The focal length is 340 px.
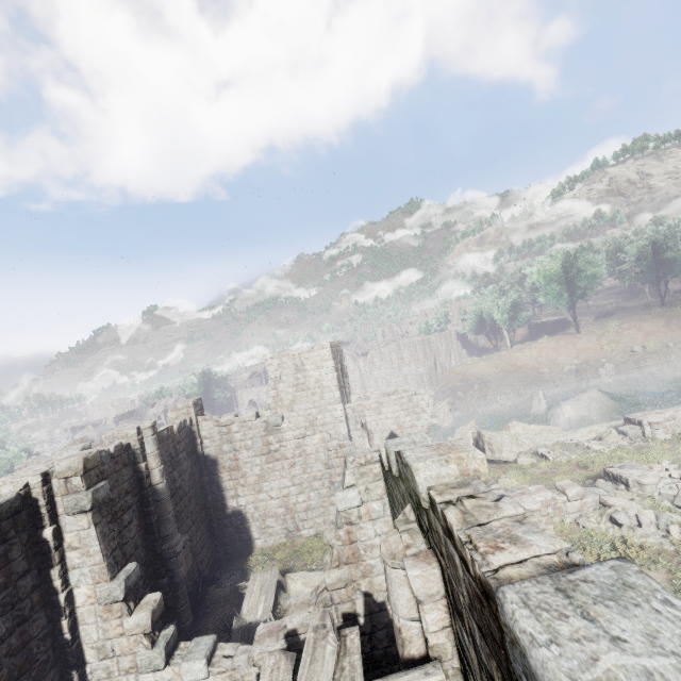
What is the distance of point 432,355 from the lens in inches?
2037

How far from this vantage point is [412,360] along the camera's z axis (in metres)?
49.2

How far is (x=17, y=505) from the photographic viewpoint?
803 centimetres

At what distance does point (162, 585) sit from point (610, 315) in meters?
68.8

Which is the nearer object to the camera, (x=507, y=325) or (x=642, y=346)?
(x=642, y=346)

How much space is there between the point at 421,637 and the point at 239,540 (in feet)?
55.2

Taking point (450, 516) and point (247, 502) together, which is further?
point (247, 502)

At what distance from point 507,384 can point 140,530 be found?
43.6 m

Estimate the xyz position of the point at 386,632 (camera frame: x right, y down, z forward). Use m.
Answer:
(1.21, 7.65, 8.92)

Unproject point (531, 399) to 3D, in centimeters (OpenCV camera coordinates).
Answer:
(2167, 670, 3862)

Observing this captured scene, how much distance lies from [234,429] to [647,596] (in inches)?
718

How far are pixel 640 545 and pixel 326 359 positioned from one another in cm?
1676

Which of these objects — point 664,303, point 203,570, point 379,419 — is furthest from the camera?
point 664,303

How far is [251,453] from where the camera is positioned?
1802cm

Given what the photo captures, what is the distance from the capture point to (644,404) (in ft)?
102

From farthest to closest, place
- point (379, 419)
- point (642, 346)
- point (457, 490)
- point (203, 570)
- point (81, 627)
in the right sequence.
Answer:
1. point (642, 346)
2. point (379, 419)
3. point (203, 570)
4. point (81, 627)
5. point (457, 490)

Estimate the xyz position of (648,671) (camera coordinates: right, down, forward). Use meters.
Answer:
(1.18, 1.27, 1.30)

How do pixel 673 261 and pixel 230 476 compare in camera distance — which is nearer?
pixel 230 476

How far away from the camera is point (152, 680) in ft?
28.5

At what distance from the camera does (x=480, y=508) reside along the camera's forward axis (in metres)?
2.94

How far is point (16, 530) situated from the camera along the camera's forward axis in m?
8.00

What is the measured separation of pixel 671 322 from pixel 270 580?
53.1 meters

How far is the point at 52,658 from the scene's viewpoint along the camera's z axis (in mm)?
8211
